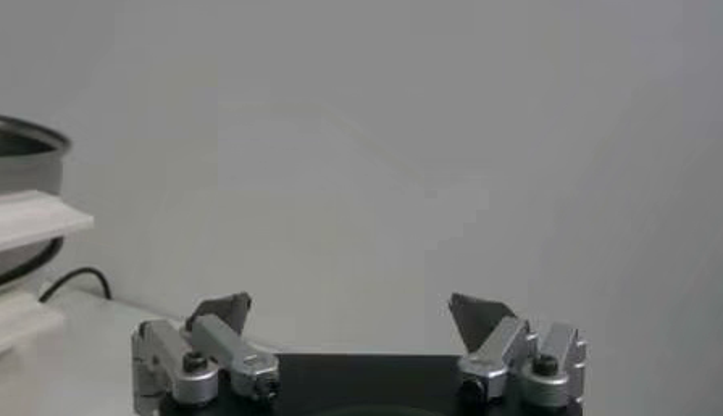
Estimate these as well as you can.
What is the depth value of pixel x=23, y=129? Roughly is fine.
0.41 metres

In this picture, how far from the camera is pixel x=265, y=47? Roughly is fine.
0.56 metres

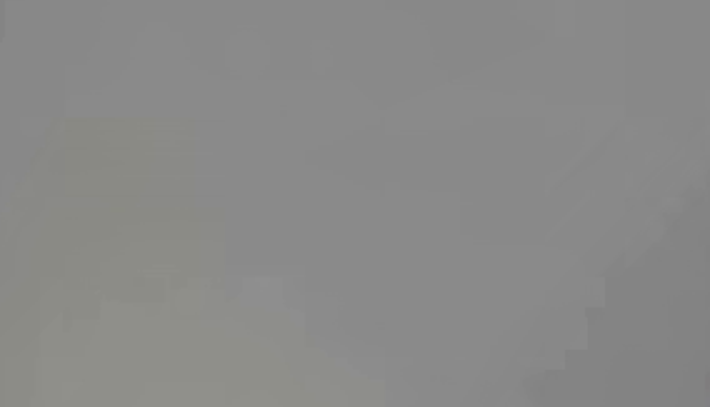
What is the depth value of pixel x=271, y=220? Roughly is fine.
0.55 metres

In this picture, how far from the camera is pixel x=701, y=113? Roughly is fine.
0.49 metres

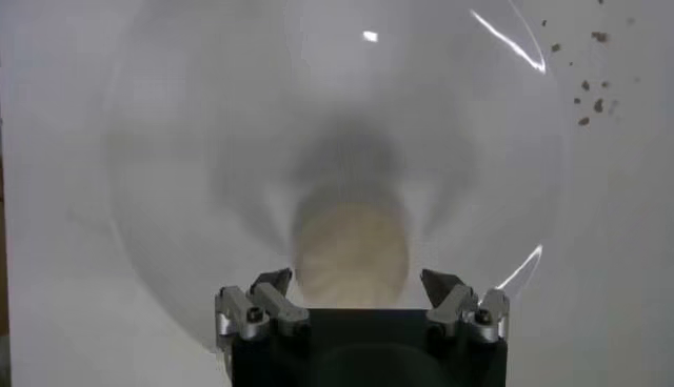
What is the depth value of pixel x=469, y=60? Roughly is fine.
0.26 metres

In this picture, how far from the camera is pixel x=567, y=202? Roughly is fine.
0.29 metres

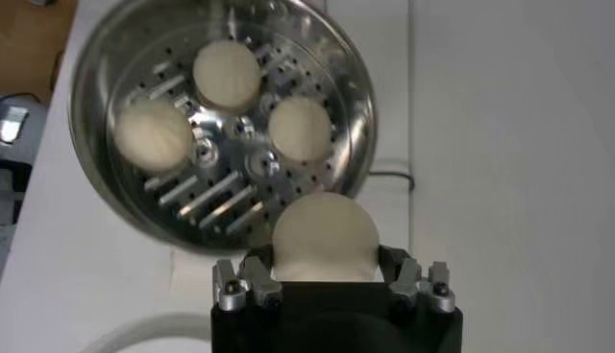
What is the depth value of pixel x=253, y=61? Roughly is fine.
0.38 metres

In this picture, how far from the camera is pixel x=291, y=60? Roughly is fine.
0.41 metres

